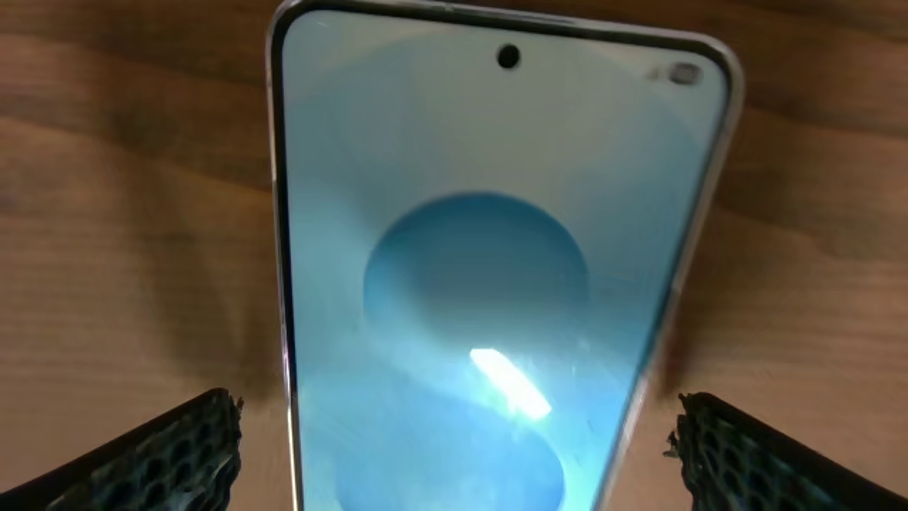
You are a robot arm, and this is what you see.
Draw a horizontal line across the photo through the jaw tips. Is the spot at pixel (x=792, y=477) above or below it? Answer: below
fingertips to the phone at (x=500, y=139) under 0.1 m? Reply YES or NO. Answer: YES
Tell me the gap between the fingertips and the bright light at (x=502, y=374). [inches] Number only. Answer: 0.6
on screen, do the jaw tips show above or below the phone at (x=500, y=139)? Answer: below
